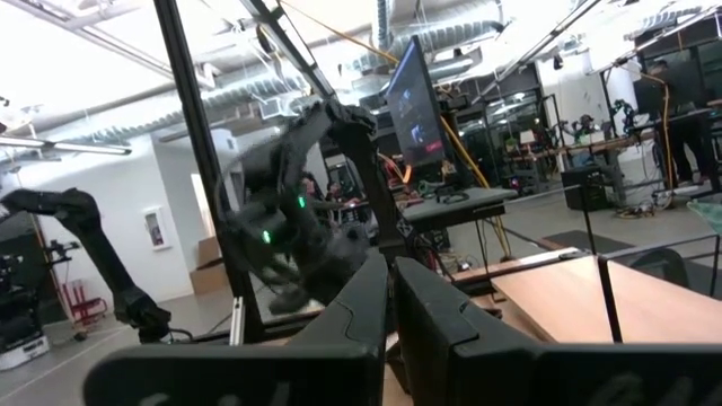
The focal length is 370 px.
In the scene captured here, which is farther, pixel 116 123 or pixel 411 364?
pixel 116 123

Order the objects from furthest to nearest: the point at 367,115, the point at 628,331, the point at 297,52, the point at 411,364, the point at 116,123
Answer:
the point at 116,123 > the point at 297,52 > the point at 367,115 > the point at 628,331 > the point at 411,364

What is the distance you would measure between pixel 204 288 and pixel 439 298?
16.897 ft

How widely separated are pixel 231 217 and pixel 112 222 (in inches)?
202.08

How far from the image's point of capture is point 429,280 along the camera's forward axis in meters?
0.085

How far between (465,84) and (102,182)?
4.863 metres

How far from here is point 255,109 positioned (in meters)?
4.772

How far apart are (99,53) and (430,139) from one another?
146.49 inches

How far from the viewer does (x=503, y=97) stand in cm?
475.7

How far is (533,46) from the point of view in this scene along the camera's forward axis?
4.648 meters

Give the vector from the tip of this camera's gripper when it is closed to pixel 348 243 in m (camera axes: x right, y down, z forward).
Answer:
(-0.024, 0.031, 0.371)

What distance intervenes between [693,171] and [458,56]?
2.825 meters

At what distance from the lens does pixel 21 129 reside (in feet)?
13.121

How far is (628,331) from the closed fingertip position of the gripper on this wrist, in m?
0.465

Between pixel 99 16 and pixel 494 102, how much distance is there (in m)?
4.278

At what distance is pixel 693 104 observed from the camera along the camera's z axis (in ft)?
11.689

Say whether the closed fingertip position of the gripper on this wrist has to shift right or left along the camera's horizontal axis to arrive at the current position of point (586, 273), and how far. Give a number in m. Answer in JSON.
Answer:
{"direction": "right", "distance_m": 0.386}

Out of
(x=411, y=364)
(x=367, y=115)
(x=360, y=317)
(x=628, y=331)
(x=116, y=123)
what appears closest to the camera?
(x=360, y=317)

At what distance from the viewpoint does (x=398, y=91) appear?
4.647 feet

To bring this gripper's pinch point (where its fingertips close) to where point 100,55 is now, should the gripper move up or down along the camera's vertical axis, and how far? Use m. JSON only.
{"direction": "up", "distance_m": 1.453}

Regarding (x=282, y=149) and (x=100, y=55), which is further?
(x=100, y=55)

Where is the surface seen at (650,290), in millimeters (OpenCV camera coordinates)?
(413, 120, 512)

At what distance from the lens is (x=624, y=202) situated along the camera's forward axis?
365.0 cm

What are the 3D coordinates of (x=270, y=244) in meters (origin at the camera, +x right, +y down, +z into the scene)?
(-0.107, 0.047, 0.445)

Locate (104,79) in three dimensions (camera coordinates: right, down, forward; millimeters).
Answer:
(-2649, -1313, 3775)

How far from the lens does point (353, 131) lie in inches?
26.63

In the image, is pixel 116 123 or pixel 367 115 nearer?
pixel 367 115
